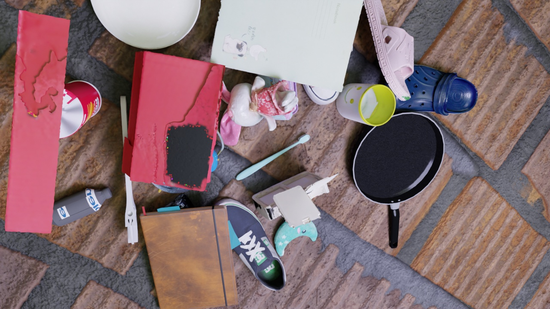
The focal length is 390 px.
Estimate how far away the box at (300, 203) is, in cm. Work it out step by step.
Edges: (257, 209), (338, 174)
Actual span parallel to the image plane ≈ 17.3 cm
Span in the image = √((338 - 257)² + (209 - 174)²) = 88 px
Distance from the camera = focal length · actual span / span in the image = 390 · 17.3 / 88 = 76.7 cm
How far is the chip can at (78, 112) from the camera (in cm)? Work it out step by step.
Edges: (73, 80), (68, 136)
Actual span parallel to the image plane ≈ 8.6 cm
Span in the image = √((73 - 68)² + (136 - 80)²) = 56 px
Distance from the camera = focal length · actual span / span in the image = 390 · 8.6 / 56 = 59.9 cm
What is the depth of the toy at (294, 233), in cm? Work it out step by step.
Edges: (274, 243), (314, 224)
Actual span parallel to the image plane ≈ 10.0 cm
Span in the image = √((314 - 274)² + (243 - 224)²) = 44 px
Distance from the camera = focal length · actual span / span in the image = 390 · 10.0 / 44 = 88.6 cm
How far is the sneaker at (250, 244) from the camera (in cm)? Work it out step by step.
Edges: (226, 198), (276, 290)
Actual span parallel to the image plane ≈ 22.1 cm
Span in the image = √((276 - 226)² + (290 - 198)²) = 105 px
Distance from the camera = focal length · actual span / span in the image = 390 · 22.1 / 105 = 82.1 cm
